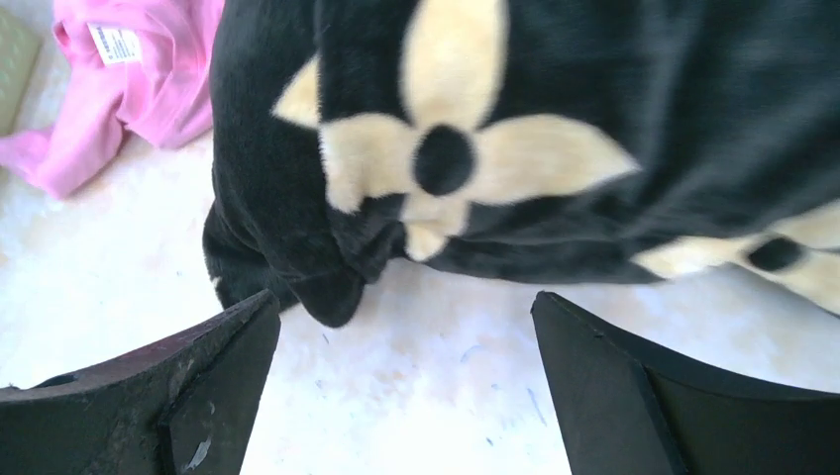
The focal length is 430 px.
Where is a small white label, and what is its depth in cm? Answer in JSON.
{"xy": [115, 40], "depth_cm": 31.9}
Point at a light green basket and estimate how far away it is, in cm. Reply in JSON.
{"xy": [19, 69], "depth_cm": 38.0}
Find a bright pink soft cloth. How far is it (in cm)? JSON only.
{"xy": [144, 98], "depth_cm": 33.0}
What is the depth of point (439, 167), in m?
0.19
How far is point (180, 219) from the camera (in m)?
0.34
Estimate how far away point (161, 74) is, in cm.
32.6
